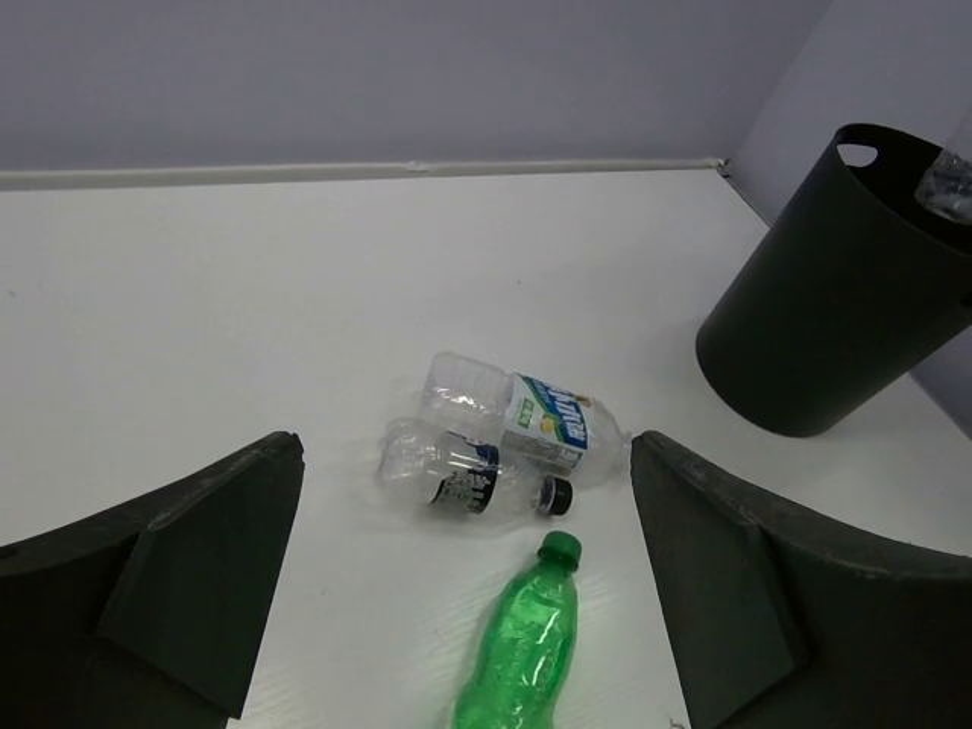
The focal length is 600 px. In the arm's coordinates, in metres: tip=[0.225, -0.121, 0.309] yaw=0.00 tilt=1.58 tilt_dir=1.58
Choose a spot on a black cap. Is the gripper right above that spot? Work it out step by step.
Black cap: at (555, 492)
Spot straight below the gripper: (369, 695)
Error right in the image ≈ 0.123 m
Error up in the image ≈ 0.144 m
Image right, in the arm's axes = (cos(yaw), sin(yaw)) = (cos(0.00), sin(0.00)) = (1.000, 0.000)
Image up, in the arm's axes = (-sin(yaw), cos(yaw)) = (0.000, 1.000)
Move = error right · image right + error up · image up = 0.123 · (1.000, 0.000) + 0.144 · (0.000, 1.000) = (0.123, 0.144) m
Goal = tip + move = (0.225, -0.121) + (0.123, 0.144) = (0.348, 0.023) m
Distance to move = √(0.123² + 0.144²) = 0.189 m
Lined up (within 0.02 m)? 0.189 ≥ 0.02, so no
